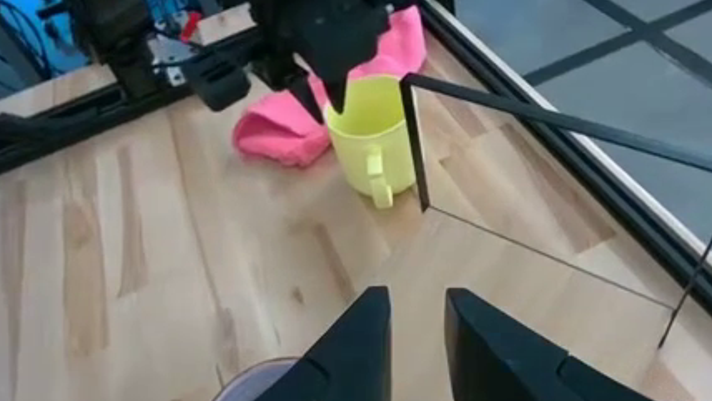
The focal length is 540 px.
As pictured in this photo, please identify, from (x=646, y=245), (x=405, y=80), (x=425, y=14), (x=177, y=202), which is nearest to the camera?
(x=405, y=80)

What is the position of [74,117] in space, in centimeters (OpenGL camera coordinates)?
(-36.5, 10.8, -71.8)

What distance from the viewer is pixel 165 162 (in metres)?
0.648

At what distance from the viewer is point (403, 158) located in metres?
0.488

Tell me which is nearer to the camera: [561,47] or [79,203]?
[79,203]

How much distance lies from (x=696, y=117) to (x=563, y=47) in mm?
560

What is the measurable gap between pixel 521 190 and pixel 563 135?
0.071 metres

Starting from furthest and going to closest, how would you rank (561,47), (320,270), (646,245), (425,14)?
(561,47) → (425,14) → (320,270) → (646,245)

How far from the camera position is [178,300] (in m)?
0.508

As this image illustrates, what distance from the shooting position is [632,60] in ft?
6.132

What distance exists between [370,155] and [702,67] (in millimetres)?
1787

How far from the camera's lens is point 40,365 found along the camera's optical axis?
1.615ft

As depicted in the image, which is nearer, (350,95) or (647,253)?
(647,253)

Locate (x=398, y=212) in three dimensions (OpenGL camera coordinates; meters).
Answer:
(0.041, -0.011, -0.519)

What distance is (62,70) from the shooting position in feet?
5.727

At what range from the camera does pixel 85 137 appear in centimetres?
71.6

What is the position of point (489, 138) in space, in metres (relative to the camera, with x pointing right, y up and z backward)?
(0.139, 0.064, -0.558)

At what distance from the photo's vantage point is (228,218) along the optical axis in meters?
0.564

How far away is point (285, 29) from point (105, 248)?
1.128 feet

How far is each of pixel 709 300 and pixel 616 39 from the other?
1.866m

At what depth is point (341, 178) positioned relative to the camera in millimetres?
567

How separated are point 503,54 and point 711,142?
800 mm

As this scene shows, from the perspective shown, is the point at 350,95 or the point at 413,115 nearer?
the point at 413,115
